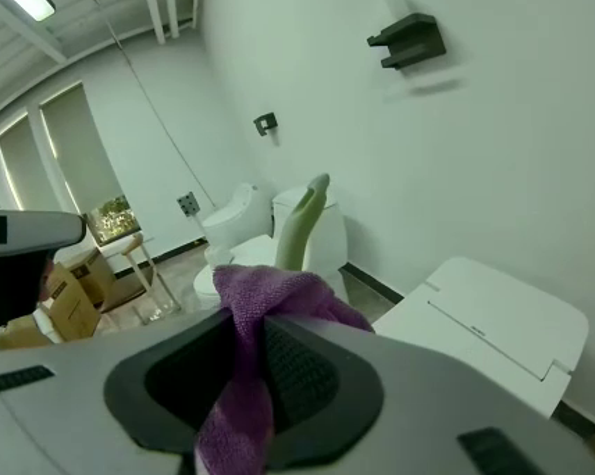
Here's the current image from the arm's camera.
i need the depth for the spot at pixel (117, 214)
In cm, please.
Around 201.2 centimetres.
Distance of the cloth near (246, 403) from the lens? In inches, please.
Around 4.0 inches.
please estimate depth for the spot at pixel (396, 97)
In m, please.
Around 0.560 metres.
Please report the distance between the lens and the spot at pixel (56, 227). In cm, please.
Around 9.0 centimetres.
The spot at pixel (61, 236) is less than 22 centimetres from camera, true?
Yes.
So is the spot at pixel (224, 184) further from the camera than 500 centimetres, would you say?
No.
